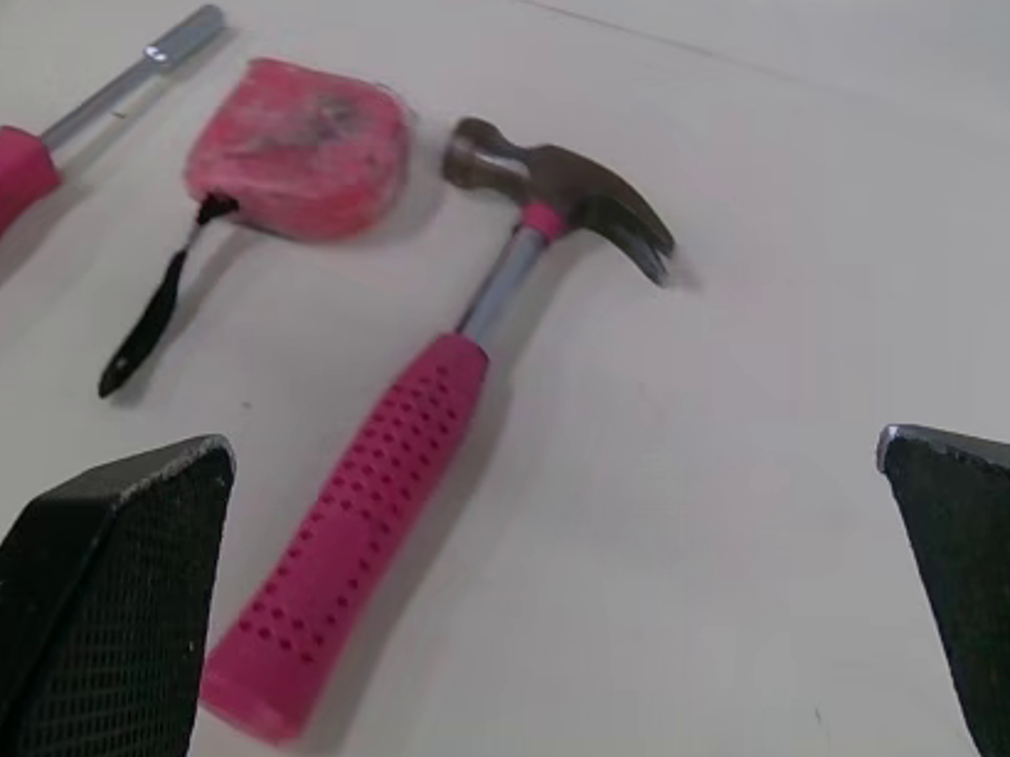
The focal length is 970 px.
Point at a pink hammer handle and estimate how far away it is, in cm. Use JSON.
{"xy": [269, 666], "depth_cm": 17.8}
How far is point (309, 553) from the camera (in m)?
0.193
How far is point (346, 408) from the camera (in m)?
0.232
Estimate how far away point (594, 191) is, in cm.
26.4
